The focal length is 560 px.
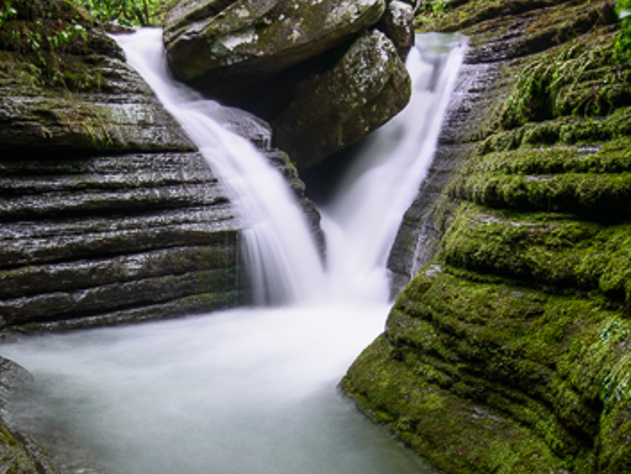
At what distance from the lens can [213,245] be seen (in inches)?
323

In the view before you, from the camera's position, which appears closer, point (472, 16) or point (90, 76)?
point (90, 76)

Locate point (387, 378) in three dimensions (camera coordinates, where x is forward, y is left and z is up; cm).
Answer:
(476, -59, -118)

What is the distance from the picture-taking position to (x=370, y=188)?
460 inches

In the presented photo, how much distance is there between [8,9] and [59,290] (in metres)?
3.82

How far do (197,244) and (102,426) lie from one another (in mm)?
3709

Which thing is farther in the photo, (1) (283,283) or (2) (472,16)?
(2) (472,16)

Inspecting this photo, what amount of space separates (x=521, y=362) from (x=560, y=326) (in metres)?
0.35

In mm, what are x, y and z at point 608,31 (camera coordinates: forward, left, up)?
(6740, -3430, 2420)

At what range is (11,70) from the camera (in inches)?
279

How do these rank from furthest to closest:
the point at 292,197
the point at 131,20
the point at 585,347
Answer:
the point at 131,20, the point at 292,197, the point at 585,347

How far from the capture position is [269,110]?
11941mm

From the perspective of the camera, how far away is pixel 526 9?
11.4 meters

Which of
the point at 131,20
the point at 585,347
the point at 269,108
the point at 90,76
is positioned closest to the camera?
the point at 585,347

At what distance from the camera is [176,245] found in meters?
7.83

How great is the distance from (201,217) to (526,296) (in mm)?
5194

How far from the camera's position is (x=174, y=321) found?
7.64m

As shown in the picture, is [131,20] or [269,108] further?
[131,20]

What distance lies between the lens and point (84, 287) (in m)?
7.00

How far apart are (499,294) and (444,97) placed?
8.41 metres

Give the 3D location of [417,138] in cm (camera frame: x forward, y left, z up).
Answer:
(1172, -209, 204)

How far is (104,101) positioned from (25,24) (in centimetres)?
141

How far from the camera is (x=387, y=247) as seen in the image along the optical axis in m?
10.3
